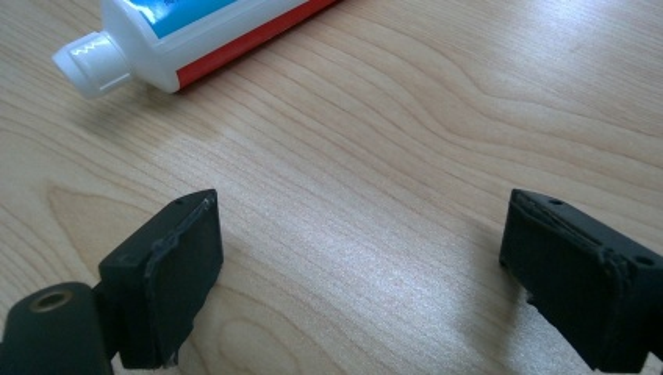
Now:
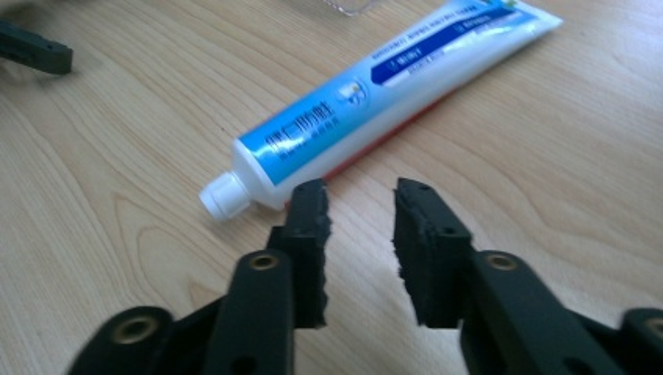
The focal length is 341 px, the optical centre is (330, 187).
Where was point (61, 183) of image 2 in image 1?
out of view
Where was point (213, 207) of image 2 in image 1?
[74, 70]
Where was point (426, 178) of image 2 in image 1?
[352, 58]
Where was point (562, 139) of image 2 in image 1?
[489, 18]
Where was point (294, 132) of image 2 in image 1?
out of view
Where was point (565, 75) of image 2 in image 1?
out of view
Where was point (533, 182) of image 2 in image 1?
[466, 55]
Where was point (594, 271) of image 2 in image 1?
[535, 129]
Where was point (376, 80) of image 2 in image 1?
out of view
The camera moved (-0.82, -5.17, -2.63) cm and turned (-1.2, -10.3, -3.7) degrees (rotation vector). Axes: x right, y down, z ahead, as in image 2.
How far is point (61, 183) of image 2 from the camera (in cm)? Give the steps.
In image 1: out of view, so can't triangulate
Depth ~ 19.3 cm
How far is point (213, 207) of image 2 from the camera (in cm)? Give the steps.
In image 1: (74, 70)
Lens distortion: small
With the camera's turn undone = (74, 70) rotated by (1.2, 10.3, 3.7) degrees = (165, 62)
Parallax in y = 62 - 207 = -145 px
Pixels from centre = 62 - 187 = -125 px
Depth = (focal length * move down - pixels from centre * move ahead) / parallax = (341 * (-5.17) - (-125) * (-2.63)) / (-145) = (-1762.97 - 328.75) / (-145) = -2091.72 / (-145) = 14.4 cm
